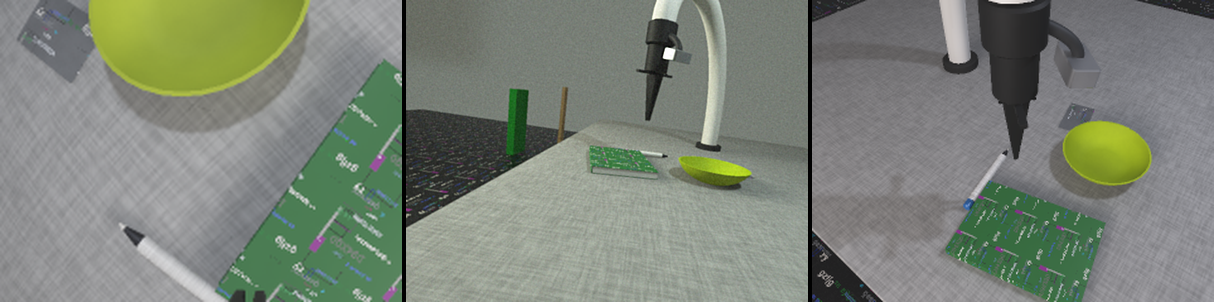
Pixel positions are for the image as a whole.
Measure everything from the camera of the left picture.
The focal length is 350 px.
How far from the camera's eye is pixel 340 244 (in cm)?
21.3

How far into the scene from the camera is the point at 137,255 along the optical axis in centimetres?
26.5

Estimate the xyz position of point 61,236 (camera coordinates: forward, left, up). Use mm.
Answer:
(282, 125, -70)

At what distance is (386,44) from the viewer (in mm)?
217

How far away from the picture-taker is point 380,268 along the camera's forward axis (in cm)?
20.7

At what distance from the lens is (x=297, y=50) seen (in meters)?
0.23

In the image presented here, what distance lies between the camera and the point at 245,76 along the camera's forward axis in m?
0.20

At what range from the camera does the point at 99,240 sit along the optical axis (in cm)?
27.3

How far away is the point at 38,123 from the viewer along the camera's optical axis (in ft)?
0.93

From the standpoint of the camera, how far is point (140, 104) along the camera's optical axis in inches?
10.23
